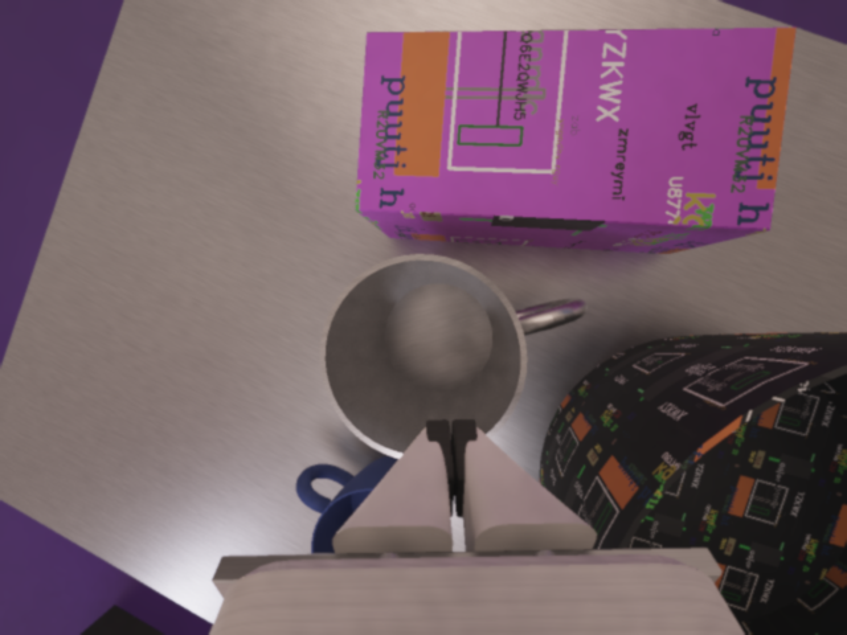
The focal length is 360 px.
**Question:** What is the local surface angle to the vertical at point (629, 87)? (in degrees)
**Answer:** 90°

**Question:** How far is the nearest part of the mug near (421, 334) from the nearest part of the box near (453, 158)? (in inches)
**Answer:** 0.9 inches

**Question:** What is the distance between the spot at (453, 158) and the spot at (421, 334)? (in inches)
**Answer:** 5.0 inches

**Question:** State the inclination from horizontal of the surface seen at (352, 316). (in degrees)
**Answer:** 86°

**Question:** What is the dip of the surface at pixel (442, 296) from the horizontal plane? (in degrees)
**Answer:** 0°

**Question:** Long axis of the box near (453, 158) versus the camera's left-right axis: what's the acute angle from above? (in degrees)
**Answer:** 4°

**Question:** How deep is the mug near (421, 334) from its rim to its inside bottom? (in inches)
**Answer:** 3.9 inches

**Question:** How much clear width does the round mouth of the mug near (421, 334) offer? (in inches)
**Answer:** 3.6 inches

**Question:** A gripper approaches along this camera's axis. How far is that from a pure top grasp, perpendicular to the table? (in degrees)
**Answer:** 8°

